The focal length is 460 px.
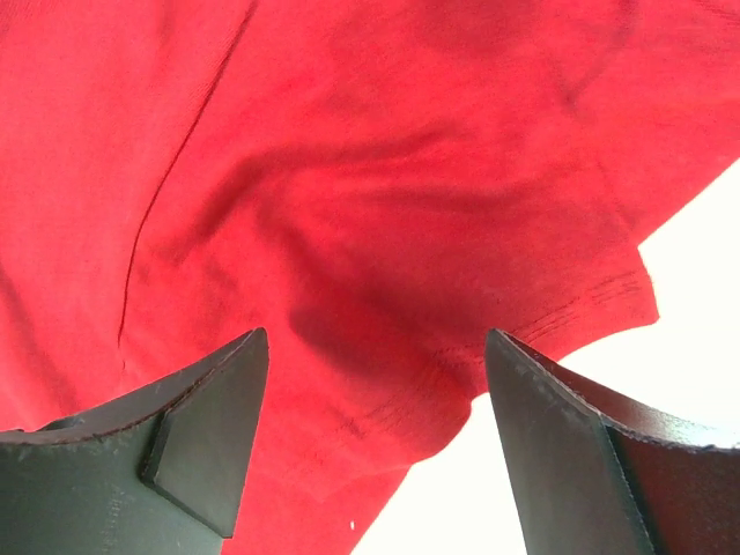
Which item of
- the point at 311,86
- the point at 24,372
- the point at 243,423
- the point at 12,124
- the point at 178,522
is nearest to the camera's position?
the point at 178,522

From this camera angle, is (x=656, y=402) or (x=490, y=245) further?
(x=656, y=402)

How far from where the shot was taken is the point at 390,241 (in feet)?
0.53

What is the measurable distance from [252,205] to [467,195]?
77 mm

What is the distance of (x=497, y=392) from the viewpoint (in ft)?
0.44

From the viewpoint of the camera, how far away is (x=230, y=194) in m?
0.17

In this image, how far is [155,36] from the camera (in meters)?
0.14

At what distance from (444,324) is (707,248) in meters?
0.09

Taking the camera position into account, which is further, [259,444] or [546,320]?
[259,444]

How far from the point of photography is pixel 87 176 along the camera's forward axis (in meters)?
0.17

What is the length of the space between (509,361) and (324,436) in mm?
95

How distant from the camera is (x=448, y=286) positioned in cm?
16.2

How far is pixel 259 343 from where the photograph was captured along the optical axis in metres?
0.14

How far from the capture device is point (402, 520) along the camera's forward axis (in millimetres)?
217

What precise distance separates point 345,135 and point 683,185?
112mm

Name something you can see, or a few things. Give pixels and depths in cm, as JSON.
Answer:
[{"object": "cloth", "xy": [347, 174], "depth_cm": 15.7}]

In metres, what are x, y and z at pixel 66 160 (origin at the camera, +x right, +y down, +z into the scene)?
(-0.116, -0.046, 0.167)

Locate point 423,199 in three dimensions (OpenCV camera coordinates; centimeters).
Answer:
(1.5, -2.9, 15.6)
